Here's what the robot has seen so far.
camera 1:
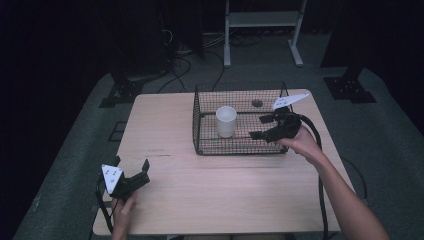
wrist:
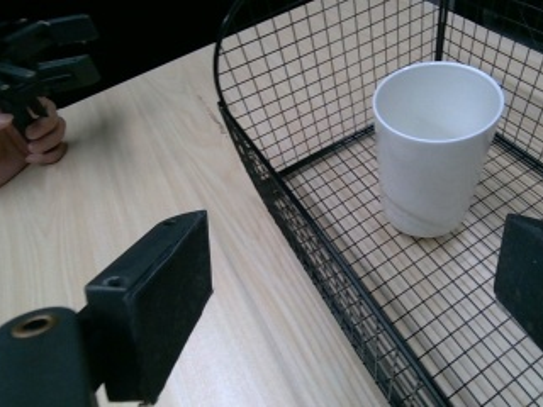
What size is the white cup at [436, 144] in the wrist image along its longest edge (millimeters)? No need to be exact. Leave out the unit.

115

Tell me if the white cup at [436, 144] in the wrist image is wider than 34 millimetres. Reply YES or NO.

YES

